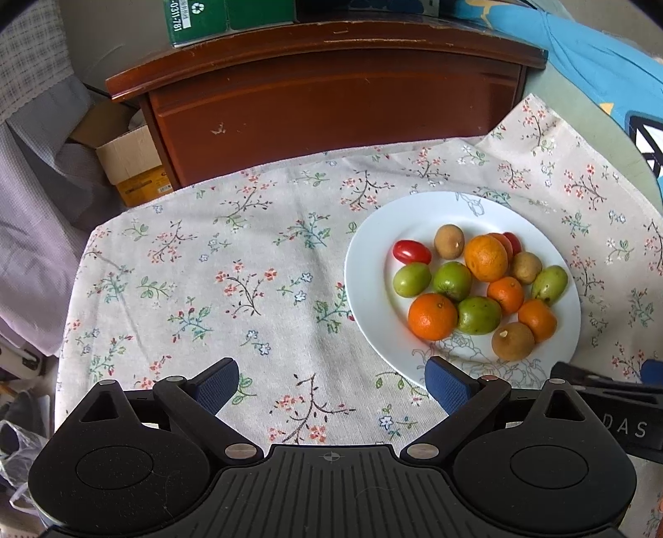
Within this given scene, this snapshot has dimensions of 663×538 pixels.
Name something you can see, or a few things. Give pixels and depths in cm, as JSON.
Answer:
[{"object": "wooden cabinet", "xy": [332, 103], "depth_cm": 29.1}, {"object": "floral tablecloth", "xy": [232, 290], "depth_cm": 24.3}, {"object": "white plate", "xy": [365, 265], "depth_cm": 23.6}]

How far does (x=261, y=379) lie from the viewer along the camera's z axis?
0.645 feet

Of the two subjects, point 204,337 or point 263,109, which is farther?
point 263,109

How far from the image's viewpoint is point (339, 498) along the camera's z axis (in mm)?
45

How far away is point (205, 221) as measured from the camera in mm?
295

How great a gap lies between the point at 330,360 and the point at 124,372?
16.5cm

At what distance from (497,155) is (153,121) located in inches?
16.15

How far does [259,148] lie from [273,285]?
16.3 cm

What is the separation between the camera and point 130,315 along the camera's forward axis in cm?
23.0

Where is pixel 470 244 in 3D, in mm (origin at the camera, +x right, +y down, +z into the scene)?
(99, -19, 207)

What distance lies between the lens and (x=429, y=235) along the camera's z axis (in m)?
0.262

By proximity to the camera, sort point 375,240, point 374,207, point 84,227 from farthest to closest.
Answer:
point 84,227 > point 374,207 > point 375,240

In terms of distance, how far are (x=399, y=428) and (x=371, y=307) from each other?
0.084 meters

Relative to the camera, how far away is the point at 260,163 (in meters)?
0.327

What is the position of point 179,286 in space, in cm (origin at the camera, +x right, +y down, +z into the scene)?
(-13.2, 1.4, 24.7)

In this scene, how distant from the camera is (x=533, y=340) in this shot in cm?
17.5

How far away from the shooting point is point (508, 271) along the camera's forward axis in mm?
227

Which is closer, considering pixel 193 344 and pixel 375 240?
pixel 193 344
